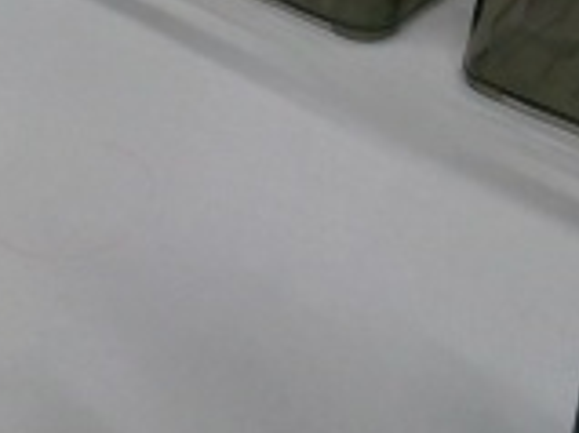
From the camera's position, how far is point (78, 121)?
0.197 metres

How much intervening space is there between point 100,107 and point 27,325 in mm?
71

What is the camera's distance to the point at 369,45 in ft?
0.728

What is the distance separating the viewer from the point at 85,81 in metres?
0.209

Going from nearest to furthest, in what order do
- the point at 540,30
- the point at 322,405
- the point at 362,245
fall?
the point at 322,405
the point at 362,245
the point at 540,30

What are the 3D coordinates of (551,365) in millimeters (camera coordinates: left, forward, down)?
(-47, 149, 28)

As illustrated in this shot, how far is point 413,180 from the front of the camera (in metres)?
0.184

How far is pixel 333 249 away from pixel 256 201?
2.1cm

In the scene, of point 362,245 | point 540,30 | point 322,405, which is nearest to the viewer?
point 322,405

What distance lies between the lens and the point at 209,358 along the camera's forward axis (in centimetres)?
14.7

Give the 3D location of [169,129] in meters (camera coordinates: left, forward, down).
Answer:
(0.030, 0.196, -0.021)

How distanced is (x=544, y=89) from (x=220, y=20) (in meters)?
0.089

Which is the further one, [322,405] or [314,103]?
[314,103]

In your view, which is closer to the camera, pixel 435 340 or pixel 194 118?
pixel 435 340

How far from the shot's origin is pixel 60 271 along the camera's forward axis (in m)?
0.161

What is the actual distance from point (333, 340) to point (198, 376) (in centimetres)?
2.7

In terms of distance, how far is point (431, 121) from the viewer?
0.199m

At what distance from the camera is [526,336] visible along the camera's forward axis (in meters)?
0.154

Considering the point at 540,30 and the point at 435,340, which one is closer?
the point at 435,340

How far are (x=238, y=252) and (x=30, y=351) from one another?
0.047m

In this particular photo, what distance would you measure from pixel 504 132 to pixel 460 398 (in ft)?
0.256

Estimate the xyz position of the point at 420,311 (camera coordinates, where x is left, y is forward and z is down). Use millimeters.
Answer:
(-25, 157, 19)

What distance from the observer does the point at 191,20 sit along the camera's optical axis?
230 millimetres
